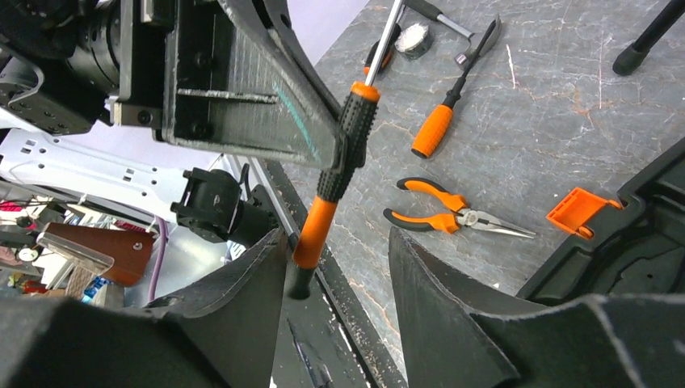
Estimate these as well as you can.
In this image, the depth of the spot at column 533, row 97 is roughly 36.3 centimeters.
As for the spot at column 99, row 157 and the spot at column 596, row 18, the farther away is the spot at column 99, row 157.
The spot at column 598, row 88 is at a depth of 32.5 centimeters.
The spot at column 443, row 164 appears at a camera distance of 40.1 centimeters.
